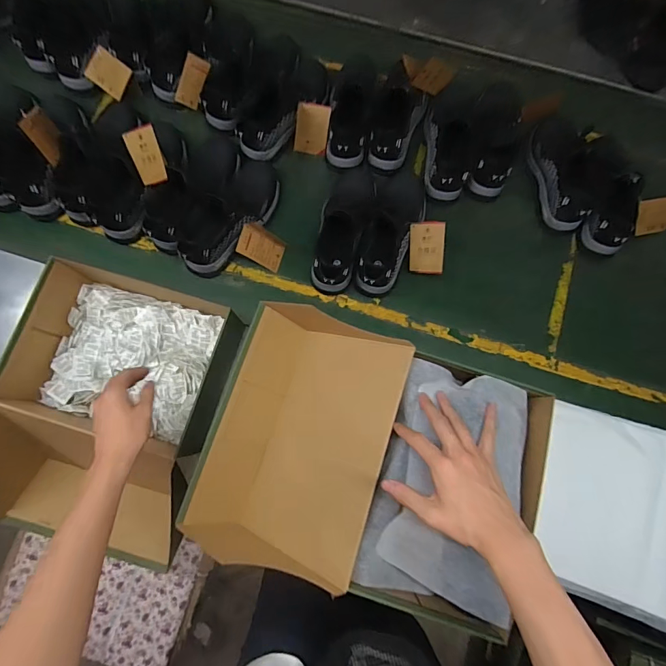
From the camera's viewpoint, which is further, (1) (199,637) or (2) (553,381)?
(1) (199,637)

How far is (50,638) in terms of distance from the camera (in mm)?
342

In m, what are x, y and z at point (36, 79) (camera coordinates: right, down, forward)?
(-0.700, -0.598, 0.953)

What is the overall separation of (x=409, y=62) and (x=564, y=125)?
353 mm

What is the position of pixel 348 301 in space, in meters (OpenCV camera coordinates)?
(0.032, -0.067, 0.849)

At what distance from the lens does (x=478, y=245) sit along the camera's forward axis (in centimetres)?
93.0

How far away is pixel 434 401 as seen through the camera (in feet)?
1.761

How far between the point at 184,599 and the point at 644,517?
0.931 m

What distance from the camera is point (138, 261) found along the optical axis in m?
1.005

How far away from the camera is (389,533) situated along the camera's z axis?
0.498 m

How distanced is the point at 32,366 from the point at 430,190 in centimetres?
83.1

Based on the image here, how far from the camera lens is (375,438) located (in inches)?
21.71

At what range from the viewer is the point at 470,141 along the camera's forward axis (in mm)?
840

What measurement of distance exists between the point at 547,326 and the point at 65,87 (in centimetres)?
120.0

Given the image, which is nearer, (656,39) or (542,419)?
(542,419)

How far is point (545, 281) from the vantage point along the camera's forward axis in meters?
0.874

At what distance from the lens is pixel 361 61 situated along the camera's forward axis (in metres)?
0.943

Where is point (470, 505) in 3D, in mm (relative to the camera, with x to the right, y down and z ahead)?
(146, 182, 427)

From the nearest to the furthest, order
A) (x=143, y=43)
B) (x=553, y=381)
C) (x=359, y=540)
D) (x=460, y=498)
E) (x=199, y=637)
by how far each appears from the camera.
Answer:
(x=460, y=498) < (x=359, y=540) < (x=553, y=381) < (x=143, y=43) < (x=199, y=637)

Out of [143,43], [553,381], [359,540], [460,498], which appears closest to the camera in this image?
[460,498]

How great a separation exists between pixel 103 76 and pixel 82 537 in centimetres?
94.8

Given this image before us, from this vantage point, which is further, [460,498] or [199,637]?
[199,637]

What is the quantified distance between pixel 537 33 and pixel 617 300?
652 millimetres
